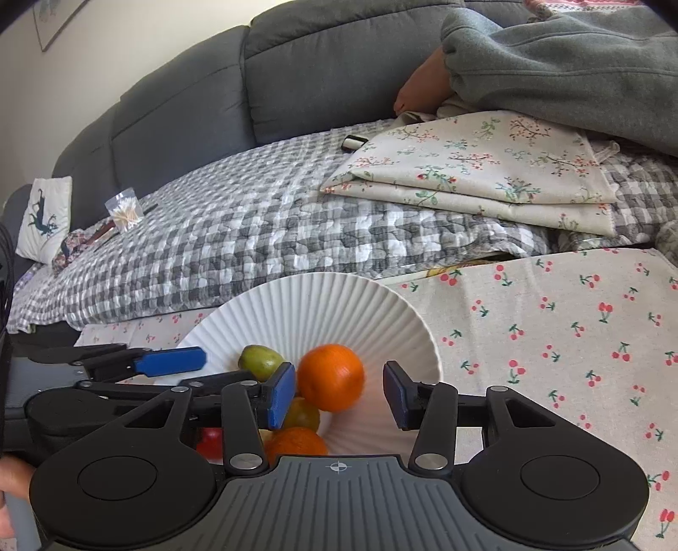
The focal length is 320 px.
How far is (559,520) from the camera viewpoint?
33 millimetres

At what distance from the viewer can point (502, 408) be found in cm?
7.4

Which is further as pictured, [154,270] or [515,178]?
[154,270]

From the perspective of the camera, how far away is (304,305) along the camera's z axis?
0.25 meters

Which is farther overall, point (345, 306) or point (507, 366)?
point (345, 306)

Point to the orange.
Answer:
(331, 377)

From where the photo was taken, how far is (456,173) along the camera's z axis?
276 millimetres

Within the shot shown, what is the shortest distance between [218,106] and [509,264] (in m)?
0.84

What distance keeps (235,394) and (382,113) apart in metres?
0.69

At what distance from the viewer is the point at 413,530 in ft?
0.13

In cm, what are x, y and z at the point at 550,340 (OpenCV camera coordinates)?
(14.8, 3.3, 18.6)

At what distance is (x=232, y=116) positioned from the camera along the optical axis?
728mm

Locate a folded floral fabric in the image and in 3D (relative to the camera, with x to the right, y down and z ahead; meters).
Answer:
(475, 170), at (0.140, -0.128, 0.290)

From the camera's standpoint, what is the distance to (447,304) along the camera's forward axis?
0.24 m

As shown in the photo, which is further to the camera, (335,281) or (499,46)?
(499,46)

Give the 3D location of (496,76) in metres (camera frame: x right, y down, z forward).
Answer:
(0.204, -0.283, 0.302)

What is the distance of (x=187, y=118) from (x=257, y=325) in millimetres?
808

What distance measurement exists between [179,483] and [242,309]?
0.748ft

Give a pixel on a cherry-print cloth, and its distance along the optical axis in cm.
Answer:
[551, 339], 18.5 cm

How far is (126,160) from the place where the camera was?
2.754 feet
